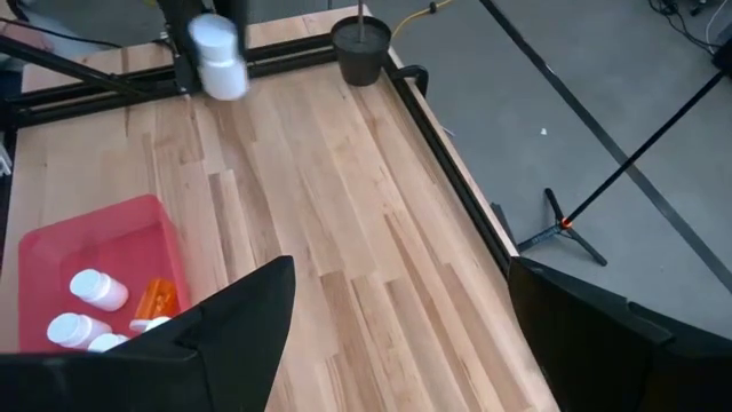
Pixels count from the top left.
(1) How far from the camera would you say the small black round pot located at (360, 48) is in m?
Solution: Around 0.72 m
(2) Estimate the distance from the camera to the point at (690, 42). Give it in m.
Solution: Around 2.37 m
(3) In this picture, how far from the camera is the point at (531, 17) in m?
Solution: Around 2.42 m
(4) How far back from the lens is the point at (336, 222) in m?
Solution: Around 0.63 m
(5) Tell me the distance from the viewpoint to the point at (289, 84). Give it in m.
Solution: Around 0.79 m
